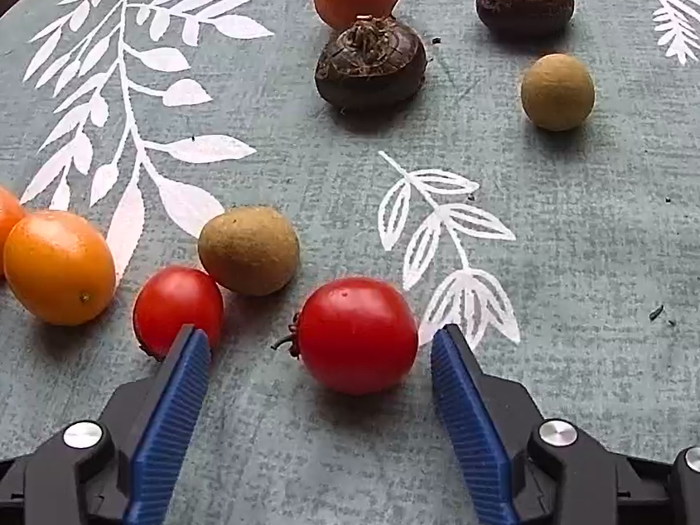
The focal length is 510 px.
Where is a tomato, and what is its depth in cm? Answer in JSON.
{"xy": [357, 335], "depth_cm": 11.2}
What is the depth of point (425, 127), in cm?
17.5
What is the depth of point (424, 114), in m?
0.180
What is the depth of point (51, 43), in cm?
30.8
